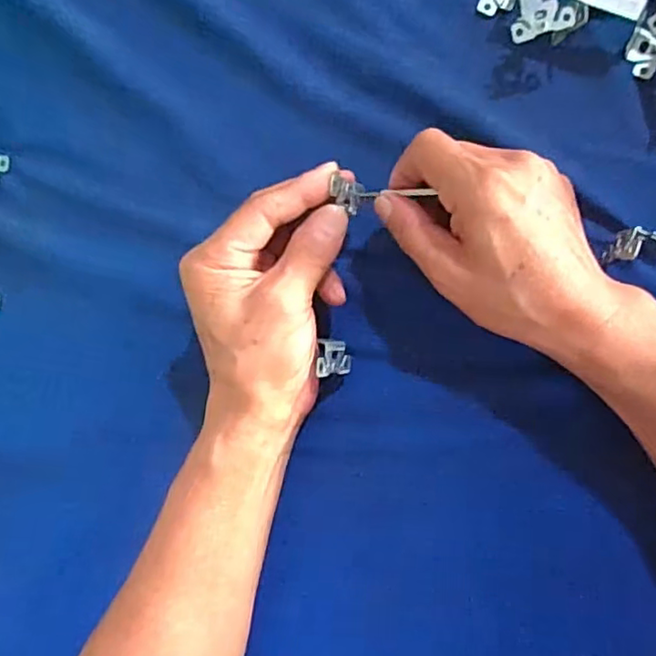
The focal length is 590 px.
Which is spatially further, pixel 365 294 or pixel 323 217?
pixel 365 294

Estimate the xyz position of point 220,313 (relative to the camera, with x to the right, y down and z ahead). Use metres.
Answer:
(-0.052, -0.006, 0.304)

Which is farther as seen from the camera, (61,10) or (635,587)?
(61,10)

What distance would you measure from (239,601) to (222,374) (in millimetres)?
129

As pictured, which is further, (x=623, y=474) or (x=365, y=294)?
(x=365, y=294)

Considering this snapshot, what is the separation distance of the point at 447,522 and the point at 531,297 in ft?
0.516

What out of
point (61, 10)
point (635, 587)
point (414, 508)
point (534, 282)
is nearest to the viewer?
point (534, 282)

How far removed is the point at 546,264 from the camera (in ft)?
0.885

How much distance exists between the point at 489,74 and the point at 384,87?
0.064 meters

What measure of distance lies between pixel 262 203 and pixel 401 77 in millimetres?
136

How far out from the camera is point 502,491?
339mm

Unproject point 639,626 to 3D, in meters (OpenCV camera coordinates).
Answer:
(0.173, 0.166, 0.298)

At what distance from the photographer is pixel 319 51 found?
396 mm

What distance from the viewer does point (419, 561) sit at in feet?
1.161

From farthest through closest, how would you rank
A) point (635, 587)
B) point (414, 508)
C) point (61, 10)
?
point (61, 10), point (414, 508), point (635, 587)

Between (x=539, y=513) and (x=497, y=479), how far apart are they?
32mm

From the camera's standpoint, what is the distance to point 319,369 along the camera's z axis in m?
0.324

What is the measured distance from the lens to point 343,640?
0.350 meters

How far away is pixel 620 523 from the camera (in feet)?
0.991

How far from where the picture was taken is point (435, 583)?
0.351 meters

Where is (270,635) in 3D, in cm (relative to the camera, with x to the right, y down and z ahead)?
(-3.4, 18.4, 34.7)

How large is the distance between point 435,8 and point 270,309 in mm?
218

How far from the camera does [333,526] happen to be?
35.6cm
